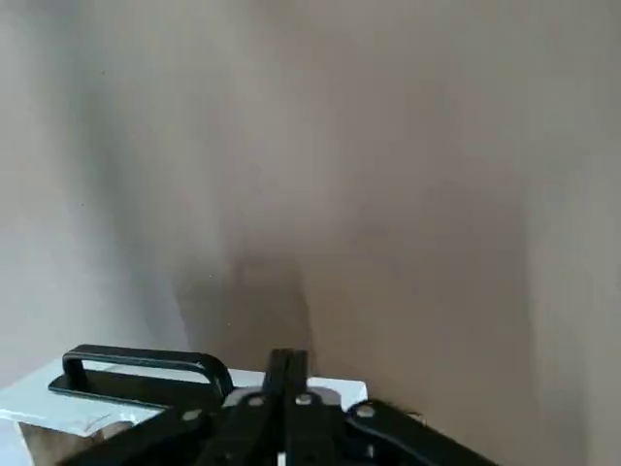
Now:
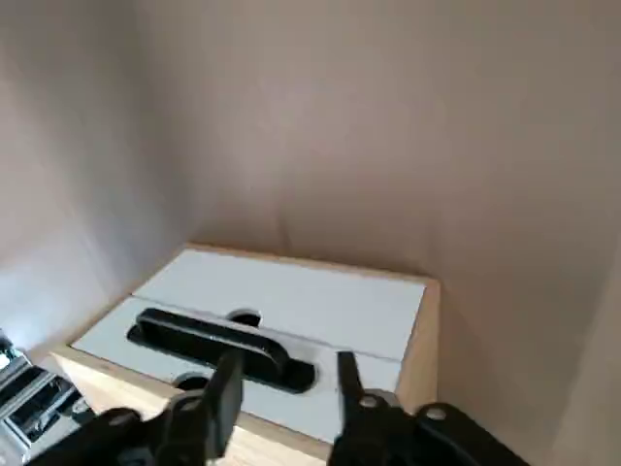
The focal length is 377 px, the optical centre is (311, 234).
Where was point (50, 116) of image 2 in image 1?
[43, 260]
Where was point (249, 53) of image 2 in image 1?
[228, 204]
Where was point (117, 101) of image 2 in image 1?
[107, 246]
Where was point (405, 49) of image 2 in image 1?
[363, 199]
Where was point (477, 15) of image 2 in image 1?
[419, 172]
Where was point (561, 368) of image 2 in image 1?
out of view
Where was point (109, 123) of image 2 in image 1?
[97, 265]
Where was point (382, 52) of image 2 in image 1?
[344, 202]
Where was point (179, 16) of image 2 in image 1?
[166, 176]
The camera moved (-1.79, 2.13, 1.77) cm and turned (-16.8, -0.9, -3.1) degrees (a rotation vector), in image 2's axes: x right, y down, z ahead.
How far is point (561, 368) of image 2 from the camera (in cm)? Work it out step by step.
In image 1: out of view, so can't triangulate
Depth by eye ≈ 37.7 cm
